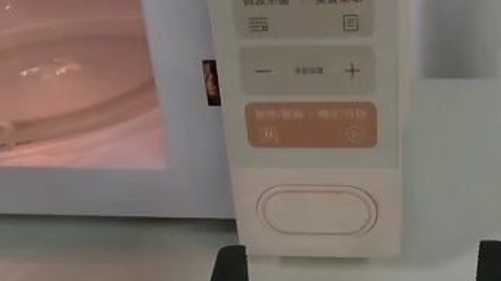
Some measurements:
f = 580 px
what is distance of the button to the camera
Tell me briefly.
In this image, the depth of the button is roughly 279 millimetres.
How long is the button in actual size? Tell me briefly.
The object referred to as the button is roughly 57 millimetres long.
